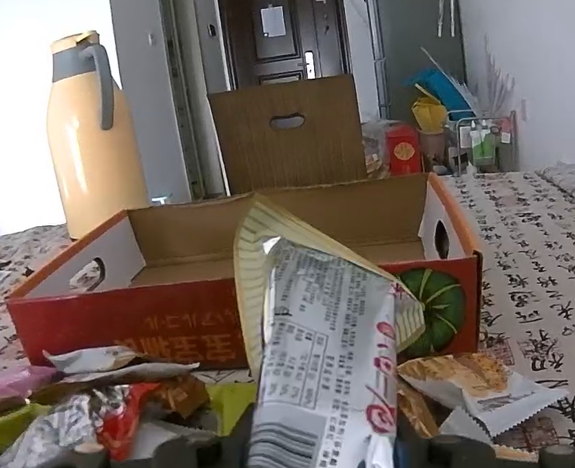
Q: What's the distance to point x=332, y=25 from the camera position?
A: It's 461.8 cm away.
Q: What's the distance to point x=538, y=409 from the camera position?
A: It's 22.5 cm away.
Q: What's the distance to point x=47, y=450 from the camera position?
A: It's 17.6 cm away.
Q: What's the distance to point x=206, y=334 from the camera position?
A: It's 31.6 cm away.
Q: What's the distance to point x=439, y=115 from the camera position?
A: It's 263.0 cm away.
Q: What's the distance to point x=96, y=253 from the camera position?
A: It's 47.1 cm away.
